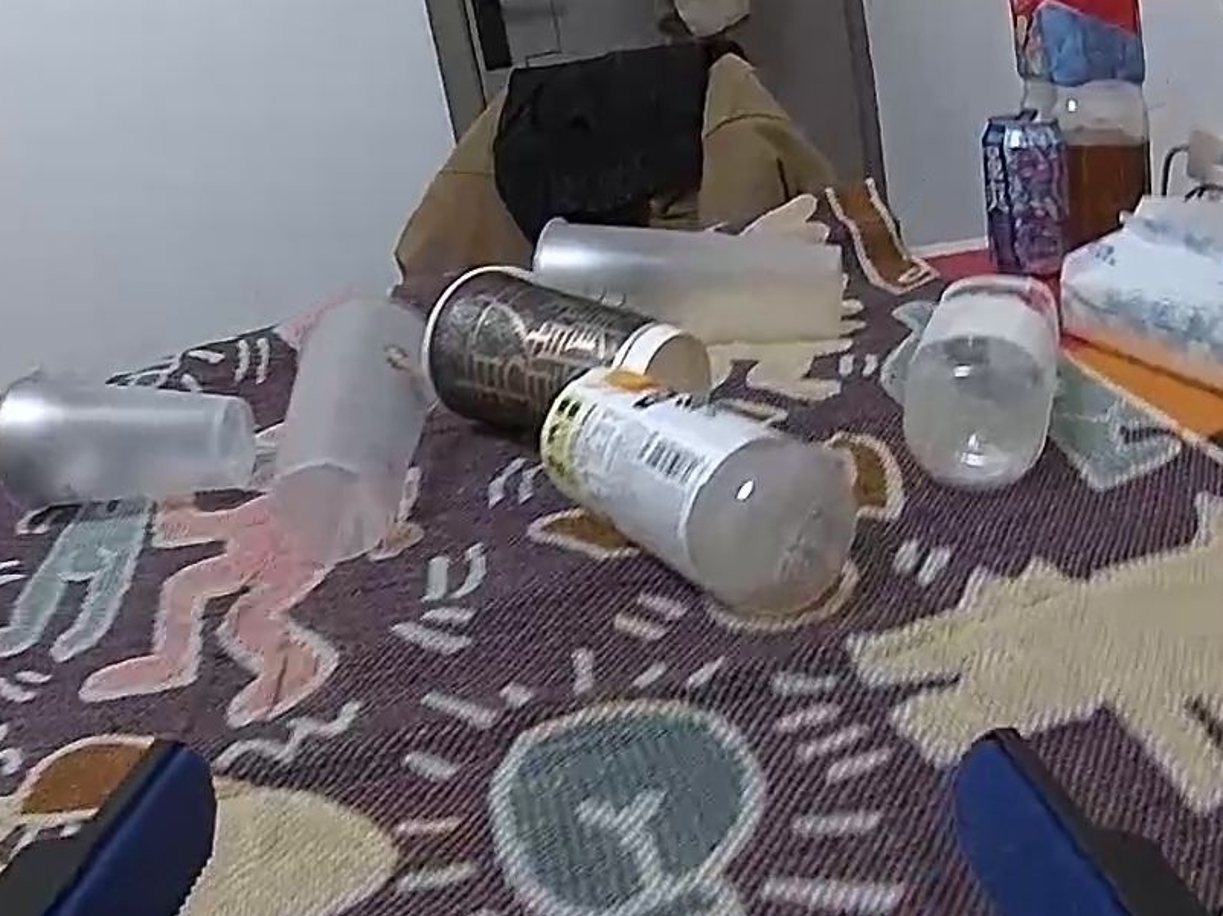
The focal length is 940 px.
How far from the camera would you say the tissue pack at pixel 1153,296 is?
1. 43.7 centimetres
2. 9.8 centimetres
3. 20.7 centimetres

1. 43.7 centimetres

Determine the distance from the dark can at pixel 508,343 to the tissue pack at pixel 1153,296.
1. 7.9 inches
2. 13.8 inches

2. 13.8 inches

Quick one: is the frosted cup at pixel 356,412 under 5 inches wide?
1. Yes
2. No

1. Yes

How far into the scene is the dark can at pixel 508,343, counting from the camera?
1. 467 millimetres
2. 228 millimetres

1. 467 millimetres

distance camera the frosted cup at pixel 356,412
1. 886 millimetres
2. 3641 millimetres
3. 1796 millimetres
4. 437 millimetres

4. 437 millimetres

